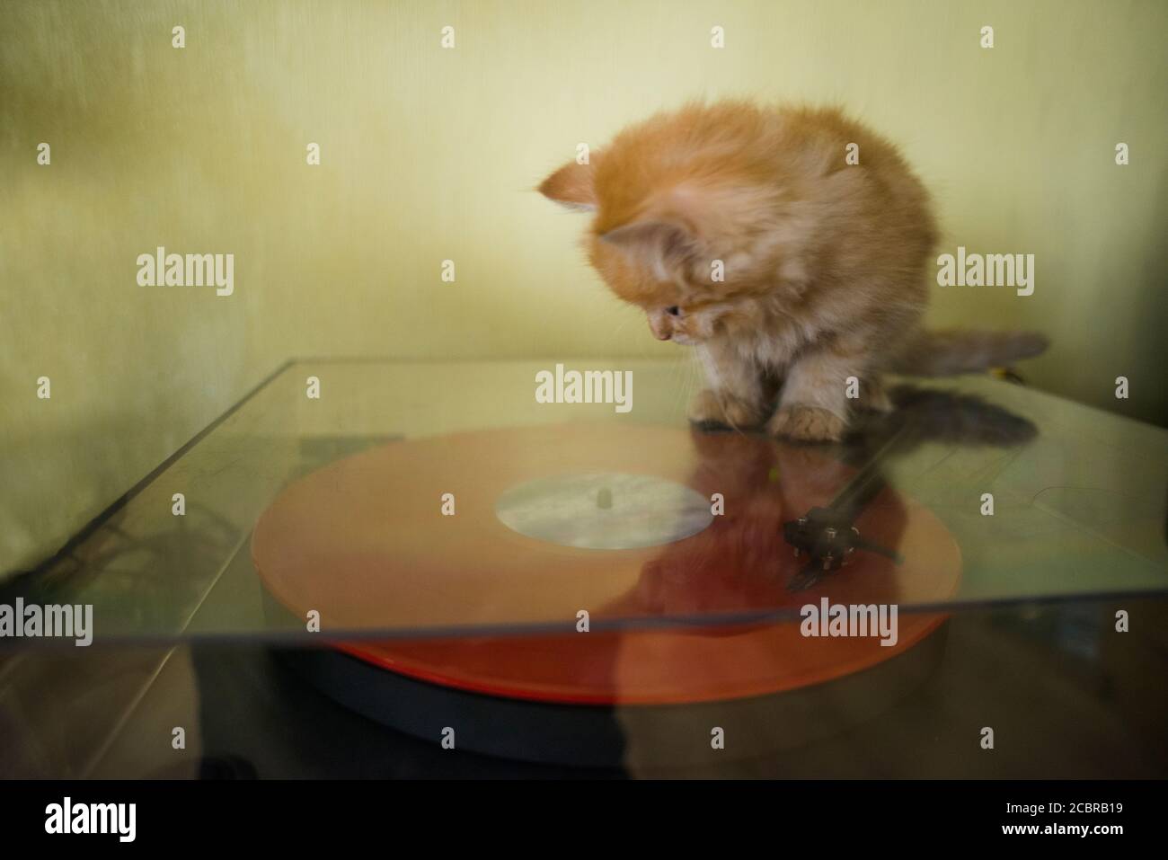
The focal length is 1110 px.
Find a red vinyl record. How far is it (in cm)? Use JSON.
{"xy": [597, 559], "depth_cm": 45.3}
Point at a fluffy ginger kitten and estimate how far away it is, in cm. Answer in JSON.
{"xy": [774, 260], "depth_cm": 51.9}
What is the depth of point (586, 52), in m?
0.643
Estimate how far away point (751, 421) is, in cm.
64.7
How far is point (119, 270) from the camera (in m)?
0.637
